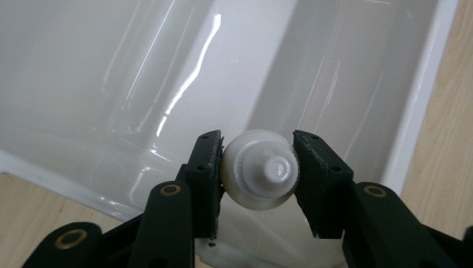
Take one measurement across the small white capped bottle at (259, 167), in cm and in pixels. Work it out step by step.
Actual span ≈ 2.9 cm
Edge pixels: (259, 130), (259, 210)
Apparent span = 210 - 130 = 80 px
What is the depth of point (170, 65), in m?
0.219
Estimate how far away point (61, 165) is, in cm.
20.6
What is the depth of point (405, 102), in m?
0.219
